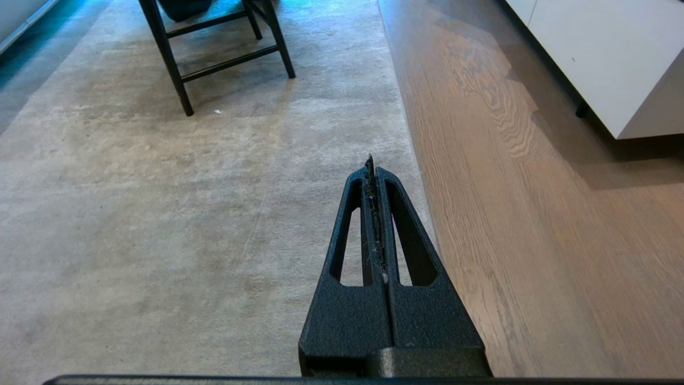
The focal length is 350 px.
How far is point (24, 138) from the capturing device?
1.235 metres

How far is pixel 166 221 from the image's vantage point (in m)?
0.950

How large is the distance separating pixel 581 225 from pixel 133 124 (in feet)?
4.683

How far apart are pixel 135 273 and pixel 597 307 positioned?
1.068 meters

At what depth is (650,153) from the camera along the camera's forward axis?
0.955 metres

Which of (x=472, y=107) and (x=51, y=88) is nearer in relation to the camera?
(x=472, y=107)

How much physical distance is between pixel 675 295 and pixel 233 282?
965 mm

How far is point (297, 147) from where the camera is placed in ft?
3.560

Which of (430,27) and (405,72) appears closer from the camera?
(405,72)

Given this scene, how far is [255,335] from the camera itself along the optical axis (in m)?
0.744

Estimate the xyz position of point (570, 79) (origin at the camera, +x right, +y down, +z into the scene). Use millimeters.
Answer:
(668, -348, 999)

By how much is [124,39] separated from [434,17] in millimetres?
1471

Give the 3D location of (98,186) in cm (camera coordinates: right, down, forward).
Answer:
(-75.3, -3.7, 105.2)

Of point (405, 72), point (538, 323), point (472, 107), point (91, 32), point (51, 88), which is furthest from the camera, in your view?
point (91, 32)

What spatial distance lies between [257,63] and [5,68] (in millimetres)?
1205

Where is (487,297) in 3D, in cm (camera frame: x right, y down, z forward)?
(31.7, 21.7, 75.2)

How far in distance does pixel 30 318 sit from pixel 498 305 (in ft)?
3.545

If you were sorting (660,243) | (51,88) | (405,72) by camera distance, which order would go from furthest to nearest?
(51,88)
(405,72)
(660,243)

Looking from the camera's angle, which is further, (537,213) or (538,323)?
(537,213)

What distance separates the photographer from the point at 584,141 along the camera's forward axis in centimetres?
100.1

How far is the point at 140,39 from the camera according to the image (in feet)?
5.369

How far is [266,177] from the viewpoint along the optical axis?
1018 mm

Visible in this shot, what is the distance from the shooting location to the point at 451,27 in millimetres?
1464
